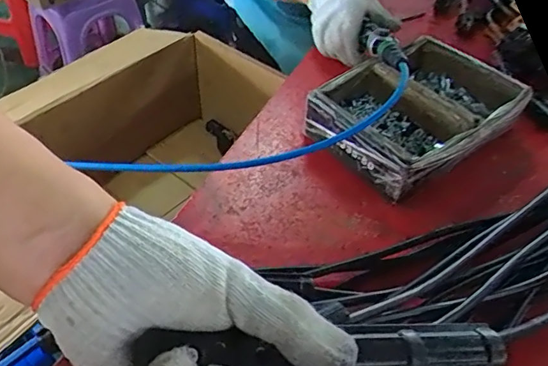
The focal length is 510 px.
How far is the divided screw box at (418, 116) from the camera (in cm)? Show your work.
Endpoints: (305, 133), (532, 92)
Actual size ≈ 31.4 cm
Size in pixels = √((532 - 305)² + (133 - 92)²) = 231 px
Depth = focal length × actual size / size in pixels = 510 × 31.4 / 231 = 69.3 cm
